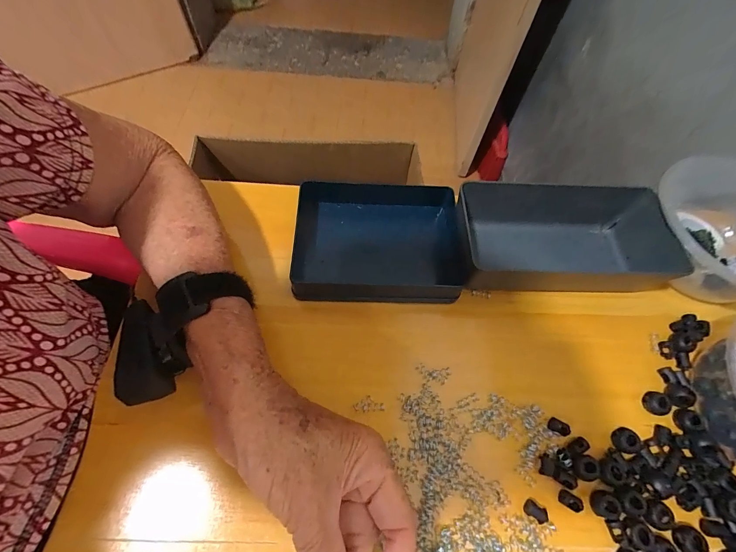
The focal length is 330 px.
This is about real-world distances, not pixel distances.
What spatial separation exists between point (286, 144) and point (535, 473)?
643 millimetres

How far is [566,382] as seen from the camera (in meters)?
0.274

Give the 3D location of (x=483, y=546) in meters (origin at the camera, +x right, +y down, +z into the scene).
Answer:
(0.076, 0.179, 0.220)

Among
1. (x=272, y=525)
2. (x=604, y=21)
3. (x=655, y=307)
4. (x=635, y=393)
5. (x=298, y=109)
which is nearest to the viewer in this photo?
(x=272, y=525)

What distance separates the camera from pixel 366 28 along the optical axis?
129.6 cm

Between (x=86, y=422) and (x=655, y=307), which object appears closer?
(x=86, y=422)

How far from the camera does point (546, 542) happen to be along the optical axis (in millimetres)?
224

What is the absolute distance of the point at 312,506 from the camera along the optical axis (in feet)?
0.521

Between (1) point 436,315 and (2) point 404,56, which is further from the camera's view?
(2) point 404,56

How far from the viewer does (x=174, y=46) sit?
1031 millimetres

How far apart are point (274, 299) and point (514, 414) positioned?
0.216 metres

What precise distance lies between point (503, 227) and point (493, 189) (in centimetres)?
5.3

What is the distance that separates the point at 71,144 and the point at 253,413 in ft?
0.638

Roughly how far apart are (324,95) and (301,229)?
1064 millimetres

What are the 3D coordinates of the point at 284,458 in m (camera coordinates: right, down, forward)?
(-0.041, 0.090, 0.164)

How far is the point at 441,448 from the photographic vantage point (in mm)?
244

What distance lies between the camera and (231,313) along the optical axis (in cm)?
20.8

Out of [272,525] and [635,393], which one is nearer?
[272,525]

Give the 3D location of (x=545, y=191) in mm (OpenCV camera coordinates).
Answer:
(160, -76, 301)

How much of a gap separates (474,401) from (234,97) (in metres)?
1.260

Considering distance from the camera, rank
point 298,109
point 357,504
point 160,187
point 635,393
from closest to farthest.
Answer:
point 357,504, point 160,187, point 635,393, point 298,109

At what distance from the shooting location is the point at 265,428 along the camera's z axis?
0.168 metres

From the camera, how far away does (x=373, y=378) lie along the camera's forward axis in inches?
10.49
